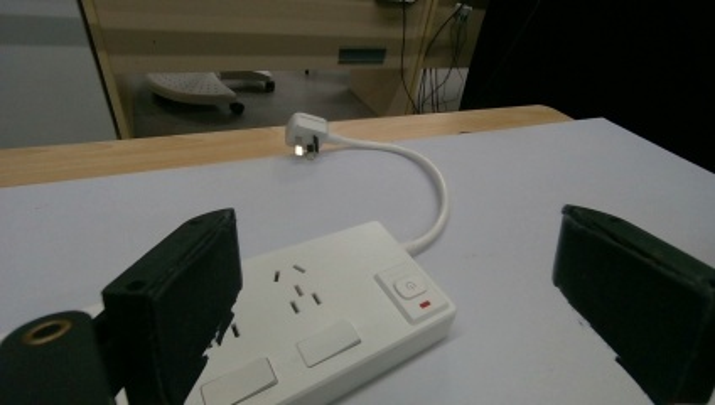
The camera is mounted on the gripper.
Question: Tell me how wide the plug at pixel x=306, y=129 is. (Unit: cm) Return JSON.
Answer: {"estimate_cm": 3.5}

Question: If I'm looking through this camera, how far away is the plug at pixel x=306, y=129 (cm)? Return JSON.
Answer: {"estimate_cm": 34.0}

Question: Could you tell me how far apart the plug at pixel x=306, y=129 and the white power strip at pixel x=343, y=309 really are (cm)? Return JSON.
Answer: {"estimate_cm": 19.5}

